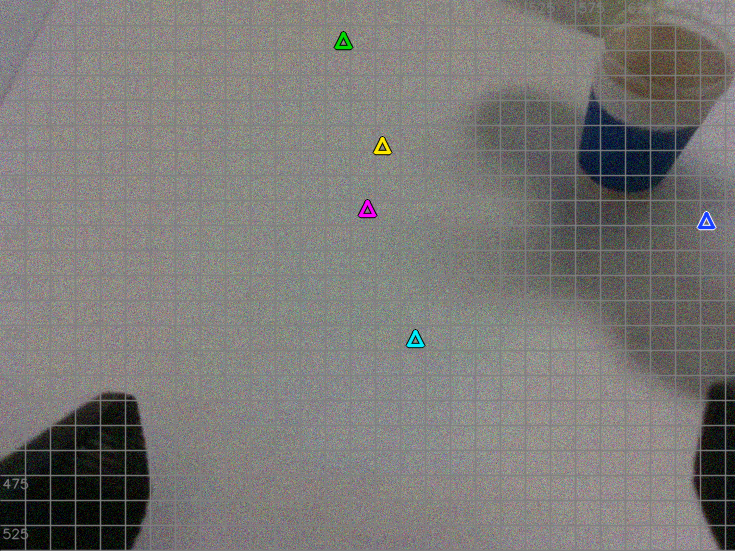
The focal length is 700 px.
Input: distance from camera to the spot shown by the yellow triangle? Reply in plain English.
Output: Along the camera's viewing axis, the spot shown by the yellow triangle is 53.7cm out.
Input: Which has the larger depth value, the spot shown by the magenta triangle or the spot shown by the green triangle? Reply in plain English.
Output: Out of the spot shown by the magenta triangle and the spot shown by the green triangle, the one further from the camera is the spot shown by the green triangle.
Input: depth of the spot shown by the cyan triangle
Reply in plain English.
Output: The z-distance from the camera to the spot shown by the cyan triangle is 42.0cm.
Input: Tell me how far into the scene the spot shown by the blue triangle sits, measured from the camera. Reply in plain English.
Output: The spot shown by the blue triangle has a depth from the camera of 48.5cm.
